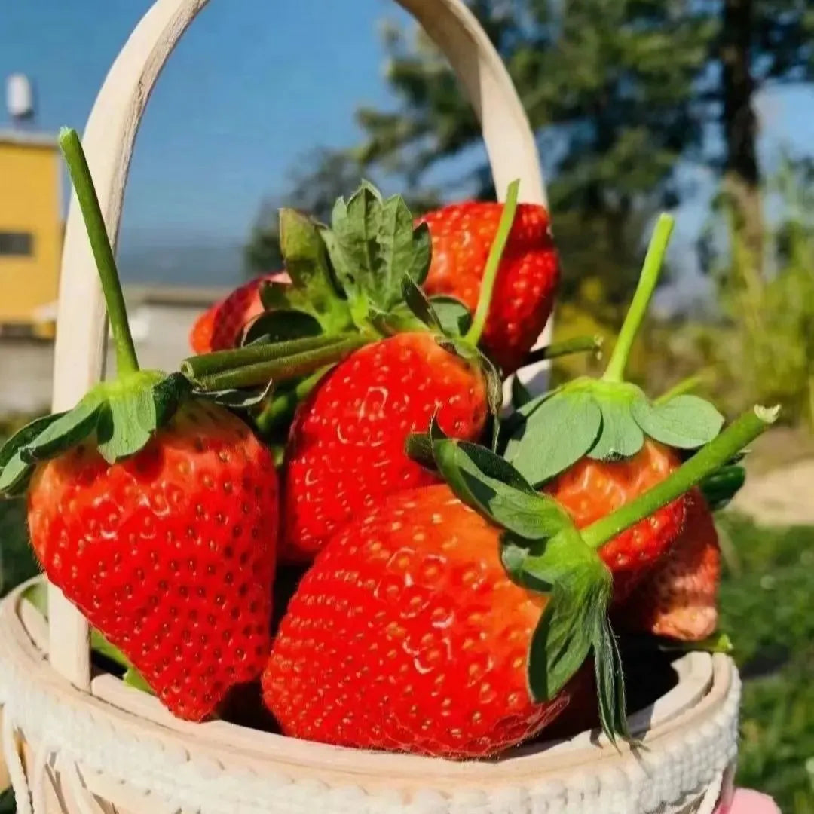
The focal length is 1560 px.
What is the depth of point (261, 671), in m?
0.24
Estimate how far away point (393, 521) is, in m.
0.23
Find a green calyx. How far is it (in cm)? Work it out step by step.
Pixel: (567, 550)
Opposite edges: (505, 459), (612, 739)
Span in pixels = √((612 − 505)² + (739 − 459)²) = 300 px
True span ≈ 4.1 cm
Depth = focal length × true span / span in pixels = 1560 × 4.1 / 300 = 21.3 cm
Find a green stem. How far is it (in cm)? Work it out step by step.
Pixel: (101, 252)
Opposite edges: (64, 127), (133, 371)
Span in pixels = √((133 − 64)² + (371 − 127)²) = 254 px
True span ≈ 3.7 cm
Depth = focal length × true span / span in pixels = 1560 × 3.7 / 254 = 22.7 cm
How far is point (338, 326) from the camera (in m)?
0.27
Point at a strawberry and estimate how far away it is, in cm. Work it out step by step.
Pixel: (461, 609)
Opposite edges: (274, 711), (775, 414)
Span in pixels = √((775 − 274)² + (711 − 414)²) = 582 px
True span ≈ 8.1 cm
Depth = focal length × true span / span in pixels = 1560 × 8.1 / 582 = 21.7 cm
